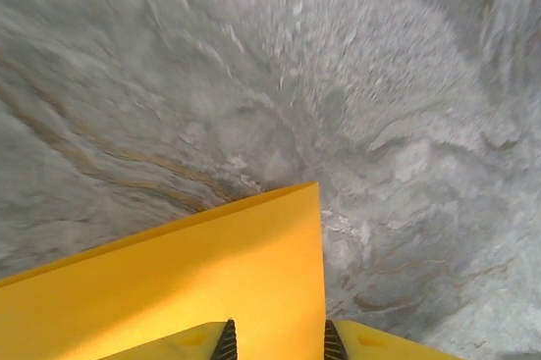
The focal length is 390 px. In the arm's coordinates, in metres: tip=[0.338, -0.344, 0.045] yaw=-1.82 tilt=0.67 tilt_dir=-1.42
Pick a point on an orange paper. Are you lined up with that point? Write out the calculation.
Orange paper: pixel (243, 260)
Going straight down, the gripper lands at: (222, 296)
Offset right in the image ≈ 0.007 m
Offset up in the image ≈ 0.010 m
Image right, in the arm's axes = (cos(yaw), sin(yaw)) = (cos(-1.82), sin(-1.82)) = (-0.247, -0.969)
Image up, in the arm's axes = (-sin(yaw), cos(yaw)) = (0.969, -0.247)
Move = offset right · image right + offset up · image up = 0.007 · (-0.247, -0.969) + 0.010 · (0.969, -0.247) = (0.008, -0.009) m
New position = tip + move = (0.338, -0.344) + (0.008, -0.009) = (0.346, -0.353) m
Distance to move = √(0.008² + (-0.009)²) = 0.012 m
Lined up (within 0.02 m)? 0.012 < 0.02, so yes
